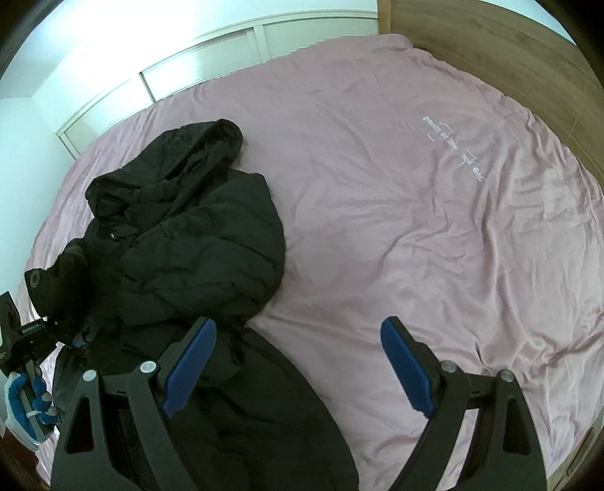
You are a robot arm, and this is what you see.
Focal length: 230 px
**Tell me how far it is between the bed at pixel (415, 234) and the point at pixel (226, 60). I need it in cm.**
~135 cm

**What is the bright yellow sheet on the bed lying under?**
The sheet is pink rather than yellow, and a black garment is lying on it.

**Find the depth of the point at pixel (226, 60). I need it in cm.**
~93 cm

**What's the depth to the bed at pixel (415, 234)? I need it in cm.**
~33 cm

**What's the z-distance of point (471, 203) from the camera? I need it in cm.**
~32 cm

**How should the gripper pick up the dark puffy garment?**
Pinch a fold of the fabric and lift gently.

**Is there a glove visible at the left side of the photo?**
Yes, a glove can be seen at the left edge.

